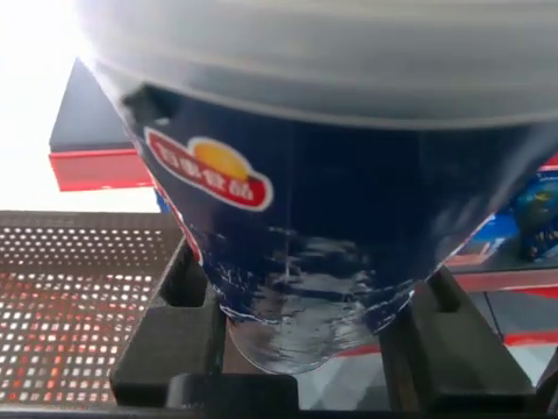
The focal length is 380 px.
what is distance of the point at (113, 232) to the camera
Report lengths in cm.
38.0 centimetres.
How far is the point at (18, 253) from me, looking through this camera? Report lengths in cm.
Close to 38.4 centimetres.
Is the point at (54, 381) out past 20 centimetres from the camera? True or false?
true
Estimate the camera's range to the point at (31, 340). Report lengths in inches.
It's 14.4 inches away.
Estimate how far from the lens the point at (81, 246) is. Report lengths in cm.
38.5 centimetres.
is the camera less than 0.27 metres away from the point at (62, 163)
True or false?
false
